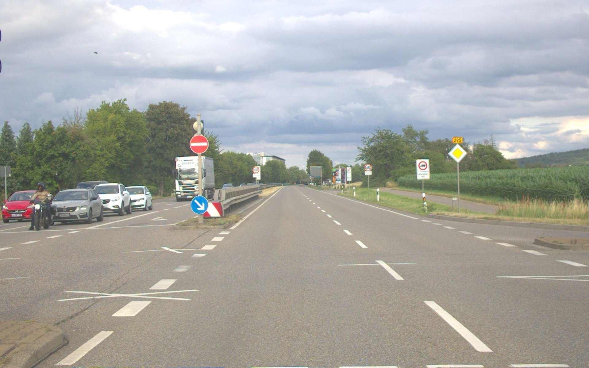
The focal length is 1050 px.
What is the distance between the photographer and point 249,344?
386 inches

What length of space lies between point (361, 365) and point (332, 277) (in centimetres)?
798

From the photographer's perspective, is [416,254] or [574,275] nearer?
[574,275]

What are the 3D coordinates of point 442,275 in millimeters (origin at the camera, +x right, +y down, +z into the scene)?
(2465, 1547, 17265)

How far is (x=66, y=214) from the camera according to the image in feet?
136

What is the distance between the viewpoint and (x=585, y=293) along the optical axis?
47.6 ft

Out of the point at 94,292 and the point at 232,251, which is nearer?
the point at 94,292

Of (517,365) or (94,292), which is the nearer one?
(517,365)

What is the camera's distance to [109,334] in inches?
410

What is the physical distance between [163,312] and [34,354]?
3900 millimetres

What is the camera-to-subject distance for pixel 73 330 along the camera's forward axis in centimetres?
1068

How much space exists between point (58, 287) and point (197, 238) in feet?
38.8

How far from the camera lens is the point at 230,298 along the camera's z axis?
13.7 m

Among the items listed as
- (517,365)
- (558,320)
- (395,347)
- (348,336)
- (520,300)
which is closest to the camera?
(517,365)

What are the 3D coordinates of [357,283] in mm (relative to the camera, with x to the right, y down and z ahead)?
(970, 1543, 15772)

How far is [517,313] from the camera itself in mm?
12151

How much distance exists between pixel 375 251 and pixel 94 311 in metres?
11.2

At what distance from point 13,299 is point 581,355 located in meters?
7.67

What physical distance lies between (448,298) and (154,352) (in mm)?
5393

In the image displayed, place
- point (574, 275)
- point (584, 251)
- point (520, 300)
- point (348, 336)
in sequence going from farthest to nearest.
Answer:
point (584, 251) → point (574, 275) → point (520, 300) → point (348, 336)

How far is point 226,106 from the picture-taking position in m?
33.6

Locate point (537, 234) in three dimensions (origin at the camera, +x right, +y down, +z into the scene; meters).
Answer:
(7.16, 1.57, 30.79)

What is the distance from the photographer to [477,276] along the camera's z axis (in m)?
17.1
